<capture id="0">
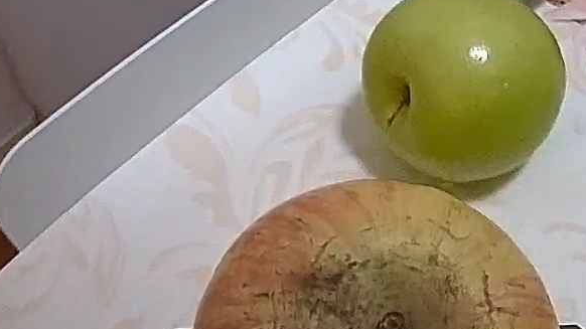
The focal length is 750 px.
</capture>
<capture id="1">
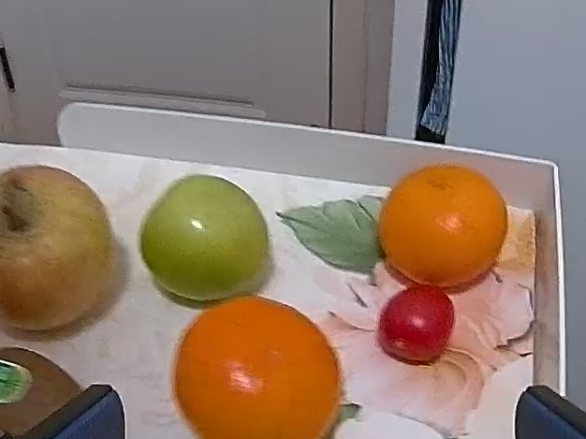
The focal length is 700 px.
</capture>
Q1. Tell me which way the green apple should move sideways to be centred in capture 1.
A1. right

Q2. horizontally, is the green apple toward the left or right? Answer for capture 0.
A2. right

